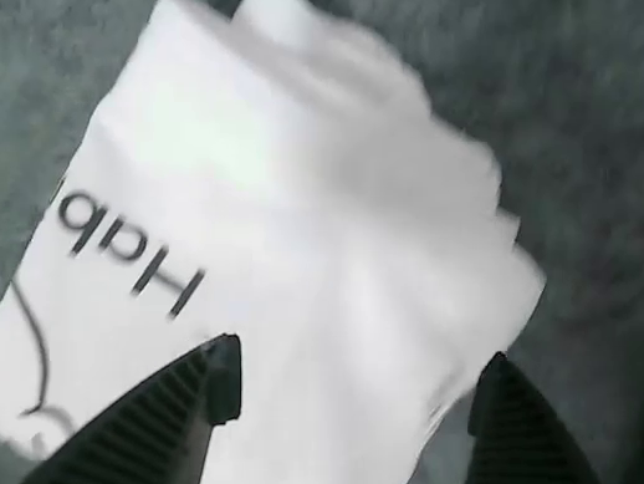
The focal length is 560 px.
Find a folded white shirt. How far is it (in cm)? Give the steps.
Position in the image: (281, 198)
Opposite edges: (68, 167), (456, 401)
Size in pixels = √((456 − 68)² + (401 − 167)²) = 453 px
Physical size ≈ 16.3 cm
Distance from the camera = focal length × physical size / size in pixels = 560 × 16.3 / 453 = 20.2 cm
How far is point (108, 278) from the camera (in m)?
0.211
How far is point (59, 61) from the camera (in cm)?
20.9
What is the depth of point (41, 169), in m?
0.216
